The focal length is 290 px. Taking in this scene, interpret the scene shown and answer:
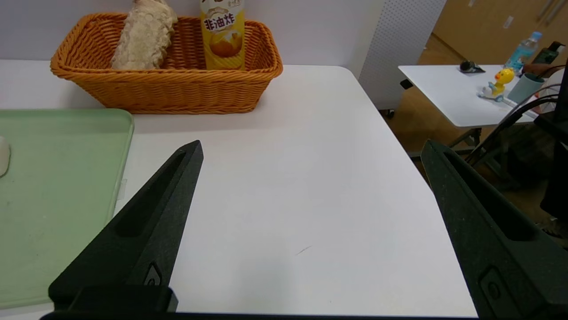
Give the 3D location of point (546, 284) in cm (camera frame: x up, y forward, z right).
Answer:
(-2.7, 6.5, 5.9)

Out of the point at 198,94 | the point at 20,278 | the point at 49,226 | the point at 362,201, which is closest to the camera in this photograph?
the point at 20,278

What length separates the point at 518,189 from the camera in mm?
1564

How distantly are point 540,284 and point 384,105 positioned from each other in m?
1.847

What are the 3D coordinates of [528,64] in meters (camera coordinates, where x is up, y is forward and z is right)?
(0.432, 1.252, 1.059)

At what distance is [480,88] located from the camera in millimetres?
1181

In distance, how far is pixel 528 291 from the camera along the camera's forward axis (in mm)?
66

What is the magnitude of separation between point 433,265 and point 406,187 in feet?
0.375

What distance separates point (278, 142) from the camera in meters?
0.435

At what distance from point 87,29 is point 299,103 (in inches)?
13.79

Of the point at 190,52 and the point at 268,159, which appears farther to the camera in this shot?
the point at 190,52

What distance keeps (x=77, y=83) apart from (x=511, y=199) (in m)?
1.873

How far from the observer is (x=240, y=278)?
0.282 metres

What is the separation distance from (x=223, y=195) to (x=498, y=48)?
2.974m

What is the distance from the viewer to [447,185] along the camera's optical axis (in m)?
0.105

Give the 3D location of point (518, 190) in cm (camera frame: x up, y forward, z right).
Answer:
(-14.4, 156.3, 126.5)

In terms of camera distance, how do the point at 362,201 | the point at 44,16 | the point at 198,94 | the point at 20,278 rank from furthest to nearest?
the point at 44,16 → the point at 198,94 → the point at 362,201 → the point at 20,278

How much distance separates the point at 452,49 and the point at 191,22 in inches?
123.77

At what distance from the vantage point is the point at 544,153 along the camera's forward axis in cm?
136.8

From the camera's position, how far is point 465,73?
4.148ft

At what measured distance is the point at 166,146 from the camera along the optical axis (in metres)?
0.397

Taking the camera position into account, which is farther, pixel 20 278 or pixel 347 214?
pixel 347 214

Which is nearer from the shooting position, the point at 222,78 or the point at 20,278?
the point at 20,278
